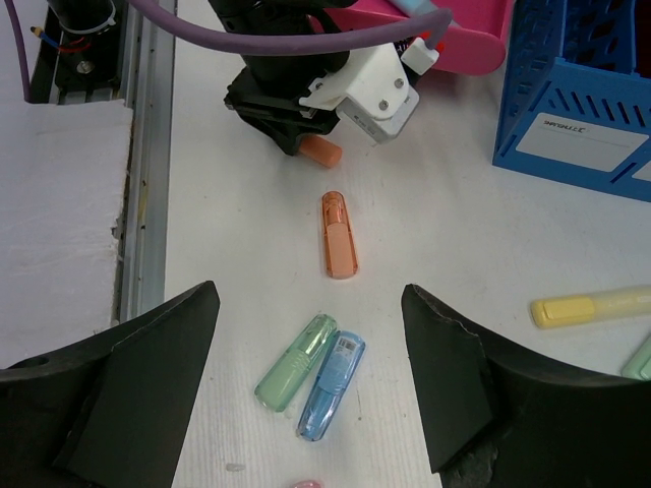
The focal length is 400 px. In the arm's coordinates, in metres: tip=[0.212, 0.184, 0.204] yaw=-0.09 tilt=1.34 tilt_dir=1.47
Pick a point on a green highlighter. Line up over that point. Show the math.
Green highlighter: at (279, 385)
Going straight down, the gripper lands at: (313, 371)
Offset right in the image ≈ -0.026 m
Offset up in the image ≈ -0.011 m
Image right, in the arm's axes = (cos(yaw), sin(yaw)) = (cos(-0.09), sin(-0.09)) = (0.996, -0.090)
Image up, in the arm's axes = (-sin(yaw), cos(yaw)) = (0.090, 0.996)
Move = offset right × image right + offset up × image up = -0.026 × (0.996, -0.090) + (-0.011) × (0.090, 0.996) = (-0.027, -0.009) m
New position = tip + move = (0.212, 0.184) + (-0.027, -0.009) = (0.185, 0.175) m
Distance to move = √((-0.027)² + (-0.009)²) = 0.028 m
Lined up already (within 0.02 m)? 0.028 ≥ 0.02, so no
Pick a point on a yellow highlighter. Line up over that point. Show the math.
Yellow highlighter: at (625, 302)
Going straight down, the gripper lands at: (313, 371)
Offset right in the image ≈ 0.263 m
Offset up in the image ≈ 0.057 m
Image right, in the arm's axes = (cos(yaw), sin(yaw)) = (cos(-0.09), sin(-0.09)) = (0.996, -0.090)
Image up, in the arm's axes = (-sin(yaw), cos(yaw)) = (0.090, 0.996)
Move = offset right × image right + offset up × image up = 0.263 × (0.996, -0.090) + 0.057 × (0.090, 0.996) = (0.267, 0.033) m
New position = tip + move = (0.212, 0.184) + (0.267, 0.033) = (0.479, 0.217) m
Distance to move = √(0.267² + 0.033²) = 0.269 m
Lined up already (within 0.02 m)? 0.269 ≥ 0.02, so no
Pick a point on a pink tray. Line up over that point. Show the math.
Pink tray: at (475, 45)
Going straight down, the gripper lands at: (313, 371)
Offset right in the image ≈ 0.135 m
Offset up in the image ≈ 0.258 m
Image right, in the arm's axes = (cos(yaw), sin(yaw)) = (cos(-0.09), sin(-0.09)) = (0.996, -0.090)
Image up, in the arm's axes = (-sin(yaw), cos(yaw)) = (0.090, 0.996)
Move = offset right × image right + offset up × image up = 0.135 × (0.996, -0.090) + 0.258 × (0.090, 0.996) = (0.158, 0.245) m
New position = tip + move = (0.212, 0.184) + (0.158, 0.245) = (0.370, 0.429) m
Distance to move = √(0.158² + 0.245²) = 0.292 m
Lined up already (within 0.02 m)? 0.292 ≥ 0.02, so no
